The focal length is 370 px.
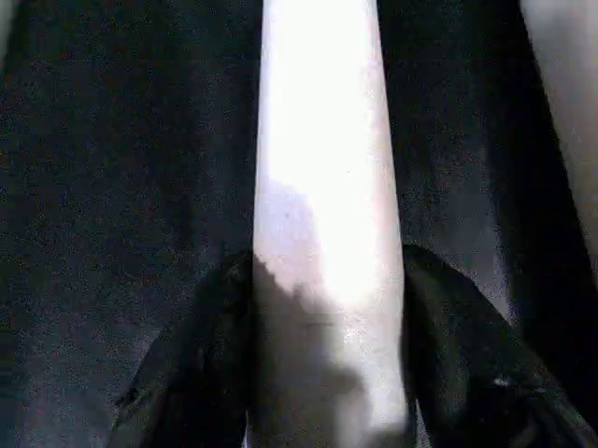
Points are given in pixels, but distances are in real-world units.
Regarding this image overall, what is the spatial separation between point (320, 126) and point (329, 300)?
4.6 cm

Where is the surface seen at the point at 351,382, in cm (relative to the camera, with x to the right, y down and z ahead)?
(1.1, 3.3, 7.8)

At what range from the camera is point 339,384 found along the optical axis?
7.8 cm

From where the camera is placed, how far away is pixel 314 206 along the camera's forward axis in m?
0.090

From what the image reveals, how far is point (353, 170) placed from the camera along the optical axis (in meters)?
0.094

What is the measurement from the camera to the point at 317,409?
3.03 inches

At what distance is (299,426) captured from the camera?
0.257 ft

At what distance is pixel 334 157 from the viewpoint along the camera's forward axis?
0.312 ft

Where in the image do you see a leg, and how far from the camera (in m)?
(322,187), 0.092 m

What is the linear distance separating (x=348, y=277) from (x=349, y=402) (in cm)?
2.6

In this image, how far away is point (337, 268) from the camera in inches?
3.34

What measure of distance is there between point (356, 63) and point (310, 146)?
0.030m

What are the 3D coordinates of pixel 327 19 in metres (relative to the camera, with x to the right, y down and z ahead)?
(0.008, -0.061, 0.107)

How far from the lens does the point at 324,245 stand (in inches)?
3.41
